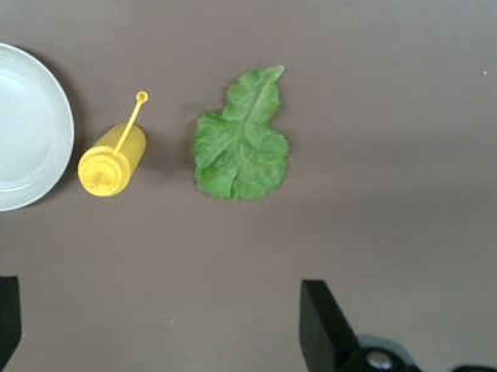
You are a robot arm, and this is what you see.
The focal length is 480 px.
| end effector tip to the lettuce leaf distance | 399 millimeters |
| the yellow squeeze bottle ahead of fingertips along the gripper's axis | 255 millimeters |
